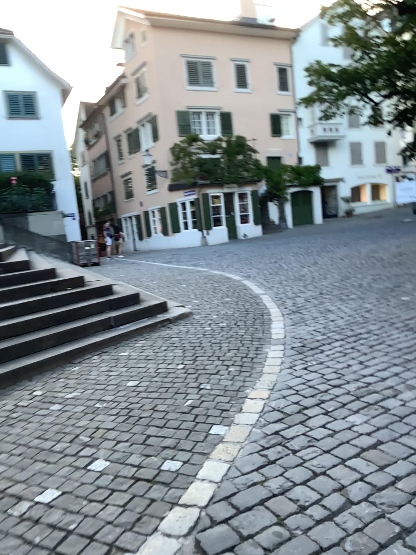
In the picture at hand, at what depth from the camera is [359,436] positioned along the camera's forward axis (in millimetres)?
2609

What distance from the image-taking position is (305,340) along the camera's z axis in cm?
462

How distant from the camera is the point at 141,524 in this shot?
81.5 inches

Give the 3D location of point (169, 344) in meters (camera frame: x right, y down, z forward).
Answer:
(-0.41, 0.78, 4.90)

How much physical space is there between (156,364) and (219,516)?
230cm

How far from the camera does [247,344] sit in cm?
468

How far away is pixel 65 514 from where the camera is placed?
2.19m

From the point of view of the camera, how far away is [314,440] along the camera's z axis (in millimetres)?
2641

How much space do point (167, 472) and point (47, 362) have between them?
252 cm

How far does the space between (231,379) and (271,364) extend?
0.45 metres

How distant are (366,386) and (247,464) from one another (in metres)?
1.23

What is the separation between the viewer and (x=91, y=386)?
3879mm

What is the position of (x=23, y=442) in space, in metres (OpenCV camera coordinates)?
(-1.19, 1.11, 2.98)

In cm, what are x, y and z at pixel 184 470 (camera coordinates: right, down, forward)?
(-12, 108, 250)

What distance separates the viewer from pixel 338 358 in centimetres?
398

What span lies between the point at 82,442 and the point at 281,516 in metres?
1.42

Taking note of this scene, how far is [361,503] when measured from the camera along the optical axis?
204 centimetres
